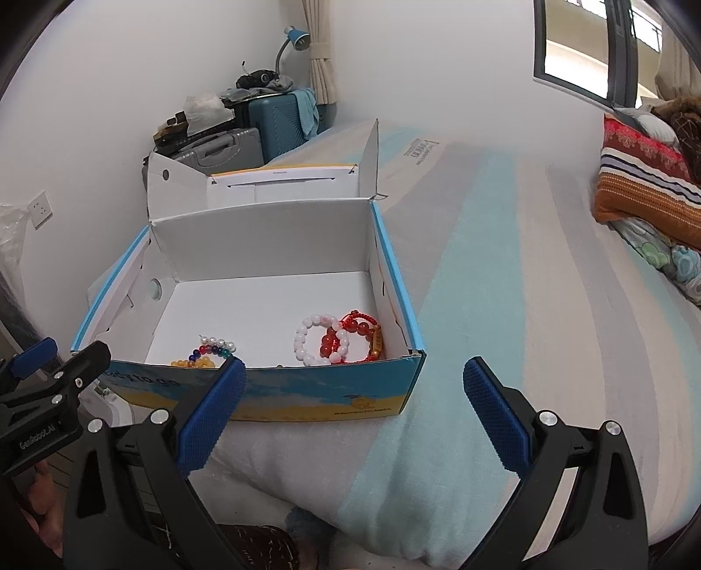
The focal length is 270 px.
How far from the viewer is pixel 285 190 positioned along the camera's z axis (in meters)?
0.523

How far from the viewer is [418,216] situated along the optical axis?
1.814 ft

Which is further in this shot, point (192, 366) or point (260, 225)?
point (260, 225)

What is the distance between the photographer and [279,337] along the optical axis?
0.311 meters

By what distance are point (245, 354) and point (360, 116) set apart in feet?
4.199

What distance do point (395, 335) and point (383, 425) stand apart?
9.2cm

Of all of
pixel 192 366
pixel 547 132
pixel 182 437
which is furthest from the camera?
pixel 547 132

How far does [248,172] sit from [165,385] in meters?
0.474

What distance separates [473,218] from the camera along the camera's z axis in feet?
1.837

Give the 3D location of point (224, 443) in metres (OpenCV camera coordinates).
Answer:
(-0.143, 0.166, 0.228)

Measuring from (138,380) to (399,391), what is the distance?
9.02 inches

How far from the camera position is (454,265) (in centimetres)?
42.0

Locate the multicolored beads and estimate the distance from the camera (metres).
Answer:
(210, 351), 0.288 metres

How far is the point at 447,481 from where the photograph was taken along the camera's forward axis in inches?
7.51

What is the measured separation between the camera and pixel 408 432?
0.758 feet

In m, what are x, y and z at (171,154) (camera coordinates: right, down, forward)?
(-0.614, -0.437, 0.657)

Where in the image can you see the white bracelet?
[318, 338]

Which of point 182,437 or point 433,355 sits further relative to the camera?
point 433,355

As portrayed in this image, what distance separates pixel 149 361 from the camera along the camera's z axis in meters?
0.271

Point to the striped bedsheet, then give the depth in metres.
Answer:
(504, 272), 0.410 metres
